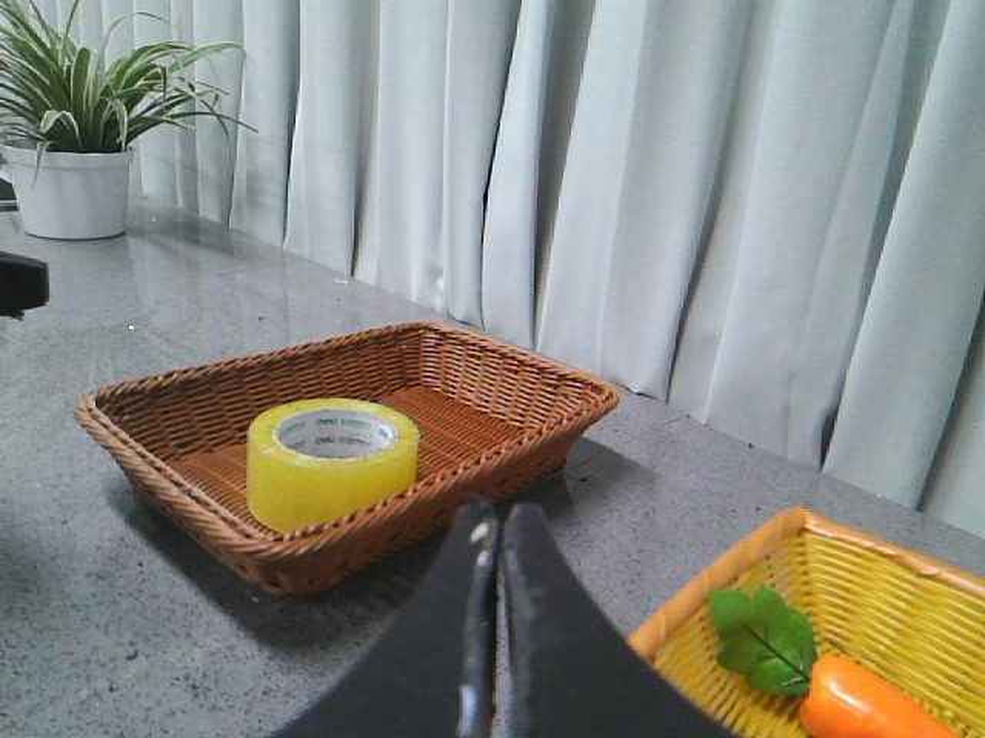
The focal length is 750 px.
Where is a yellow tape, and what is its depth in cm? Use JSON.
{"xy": [343, 469], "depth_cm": 44.9}
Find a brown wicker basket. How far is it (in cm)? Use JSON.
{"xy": [500, 414], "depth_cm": 66.2}
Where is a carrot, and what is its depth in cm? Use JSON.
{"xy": [853, 703], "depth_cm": 34.6}
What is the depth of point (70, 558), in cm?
44.8
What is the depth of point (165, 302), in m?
0.903
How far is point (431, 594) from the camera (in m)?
0.086
